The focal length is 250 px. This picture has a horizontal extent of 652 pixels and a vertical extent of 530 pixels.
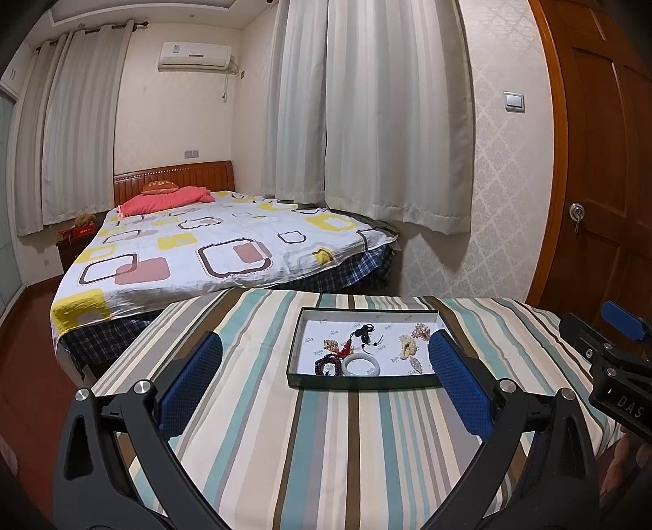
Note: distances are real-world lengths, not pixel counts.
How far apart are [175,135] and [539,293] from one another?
316.8 cm

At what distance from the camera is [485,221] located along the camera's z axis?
88.7 cm

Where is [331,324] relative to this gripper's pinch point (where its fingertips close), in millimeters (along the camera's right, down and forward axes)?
(12, 104, 423)

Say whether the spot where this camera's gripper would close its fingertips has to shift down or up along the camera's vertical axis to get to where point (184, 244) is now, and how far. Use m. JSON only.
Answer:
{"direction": "up", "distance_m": 0.108}

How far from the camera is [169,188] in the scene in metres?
1.891

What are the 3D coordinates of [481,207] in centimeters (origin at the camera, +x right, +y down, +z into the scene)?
(64.8, -23.0, 88.3)

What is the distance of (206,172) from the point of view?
7.873 ft

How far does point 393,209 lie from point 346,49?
0.974m

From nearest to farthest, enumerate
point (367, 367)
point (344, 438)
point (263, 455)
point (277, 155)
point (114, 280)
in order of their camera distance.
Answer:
point (263, 455)
point (344, 438)
point (367, 367)
point (114, 280)
point (277, 155)

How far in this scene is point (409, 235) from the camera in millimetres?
1189

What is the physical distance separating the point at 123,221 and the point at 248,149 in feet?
4.680

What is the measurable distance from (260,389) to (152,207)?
2.005 meters

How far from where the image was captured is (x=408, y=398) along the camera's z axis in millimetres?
354

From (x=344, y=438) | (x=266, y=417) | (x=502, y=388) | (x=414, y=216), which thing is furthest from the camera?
(x=414, y=216)

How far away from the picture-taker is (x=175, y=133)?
2.050 m

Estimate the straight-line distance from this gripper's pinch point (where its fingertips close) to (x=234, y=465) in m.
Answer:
0.275

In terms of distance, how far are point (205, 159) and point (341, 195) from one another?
193.5 centimetres

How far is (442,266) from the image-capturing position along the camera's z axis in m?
1.092

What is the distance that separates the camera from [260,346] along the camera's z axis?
0.468 meters

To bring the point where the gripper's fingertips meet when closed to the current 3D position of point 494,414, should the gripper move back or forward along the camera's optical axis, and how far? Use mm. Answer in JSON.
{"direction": "back", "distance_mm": 75}

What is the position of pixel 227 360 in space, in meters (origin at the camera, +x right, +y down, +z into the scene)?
(-0.186, 0.183, 0.423)

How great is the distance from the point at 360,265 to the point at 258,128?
1.824 m

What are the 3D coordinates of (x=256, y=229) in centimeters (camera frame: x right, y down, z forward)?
(-31.7, -15.2, 111.5)

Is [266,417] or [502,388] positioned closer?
[502,388]

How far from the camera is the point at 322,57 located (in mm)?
1157

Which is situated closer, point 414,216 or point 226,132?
point 414,216
